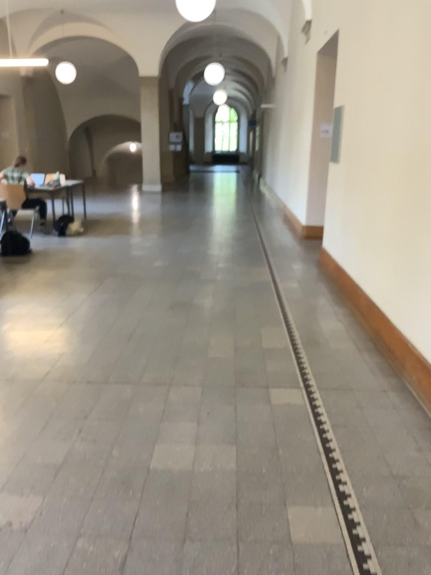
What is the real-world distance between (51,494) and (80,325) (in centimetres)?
200

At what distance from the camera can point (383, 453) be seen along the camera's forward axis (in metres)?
2.33

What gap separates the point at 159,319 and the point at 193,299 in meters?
0.63

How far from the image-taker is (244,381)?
304 centimetres

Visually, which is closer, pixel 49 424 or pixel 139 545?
pixel 139 545

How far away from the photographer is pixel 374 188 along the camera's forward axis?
397cm

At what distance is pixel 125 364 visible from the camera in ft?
10.7

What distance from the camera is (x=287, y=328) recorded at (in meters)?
3.94

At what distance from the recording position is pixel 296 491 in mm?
2064

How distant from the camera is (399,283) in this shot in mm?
3312

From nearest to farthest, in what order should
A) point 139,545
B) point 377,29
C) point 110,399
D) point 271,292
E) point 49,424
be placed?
point 139,545 → point 49,424 → point 110,399 → point 377,29 → point 271,292

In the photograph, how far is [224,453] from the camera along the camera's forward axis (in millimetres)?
2322

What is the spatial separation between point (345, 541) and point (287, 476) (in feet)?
1.35

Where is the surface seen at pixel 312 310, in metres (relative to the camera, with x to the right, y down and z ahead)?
(0.88, 0.26, 4.37)

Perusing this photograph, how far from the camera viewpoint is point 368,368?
3.22 m

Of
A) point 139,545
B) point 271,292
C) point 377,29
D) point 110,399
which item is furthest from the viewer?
point 271,292

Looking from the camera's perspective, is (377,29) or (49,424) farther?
(377,29)

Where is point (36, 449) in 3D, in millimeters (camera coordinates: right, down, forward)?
(-862, 810, 2328)

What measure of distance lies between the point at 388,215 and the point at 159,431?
90.6 inches

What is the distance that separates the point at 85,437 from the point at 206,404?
698 mm

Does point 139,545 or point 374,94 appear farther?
point 374,94

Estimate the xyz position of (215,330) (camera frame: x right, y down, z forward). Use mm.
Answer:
(7, 394, 3879)

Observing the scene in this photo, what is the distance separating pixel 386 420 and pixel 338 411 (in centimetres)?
25
